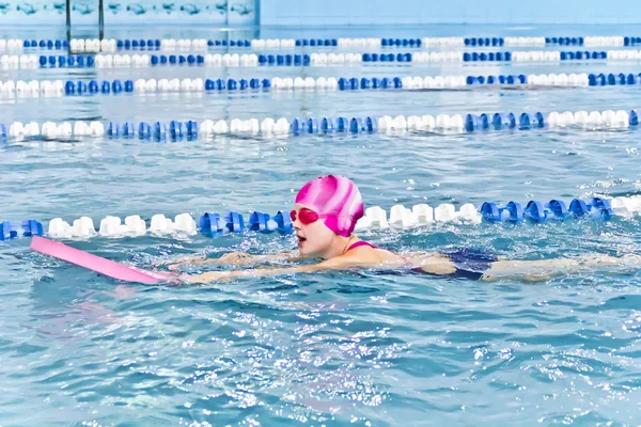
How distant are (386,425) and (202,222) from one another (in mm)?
4034

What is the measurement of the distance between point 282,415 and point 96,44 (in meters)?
22.1

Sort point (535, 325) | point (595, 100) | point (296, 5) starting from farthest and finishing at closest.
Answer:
point (296, 5), point (595, 100), point (535, 325)

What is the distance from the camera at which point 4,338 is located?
5898mm

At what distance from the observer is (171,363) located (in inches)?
217

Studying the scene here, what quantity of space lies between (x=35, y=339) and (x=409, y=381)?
4.74 feet

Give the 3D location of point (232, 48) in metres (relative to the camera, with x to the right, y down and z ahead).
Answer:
(-1.40, -2.63, 26.12)

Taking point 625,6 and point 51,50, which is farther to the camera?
point 625,6

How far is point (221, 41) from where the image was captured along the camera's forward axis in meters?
28.0

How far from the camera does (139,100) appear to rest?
17.0 meters

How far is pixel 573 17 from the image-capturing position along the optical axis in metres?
34.5

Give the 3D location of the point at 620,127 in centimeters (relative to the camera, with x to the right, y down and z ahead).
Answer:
(256, -73, 1401)

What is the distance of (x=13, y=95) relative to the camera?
17714mm

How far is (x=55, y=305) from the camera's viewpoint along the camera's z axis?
652cm

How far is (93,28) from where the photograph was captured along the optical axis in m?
32.6

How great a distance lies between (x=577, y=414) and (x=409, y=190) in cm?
542

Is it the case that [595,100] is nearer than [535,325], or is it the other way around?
[535,325]

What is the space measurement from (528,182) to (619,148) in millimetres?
2012

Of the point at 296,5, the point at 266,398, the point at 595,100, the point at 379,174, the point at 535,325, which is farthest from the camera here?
the point at 296,5

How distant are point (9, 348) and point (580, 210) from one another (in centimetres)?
417

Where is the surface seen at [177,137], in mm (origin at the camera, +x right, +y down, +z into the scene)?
(-1157, -620, 13307)

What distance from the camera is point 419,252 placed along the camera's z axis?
7617mm

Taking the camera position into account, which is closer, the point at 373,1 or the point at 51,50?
the point at 51,50
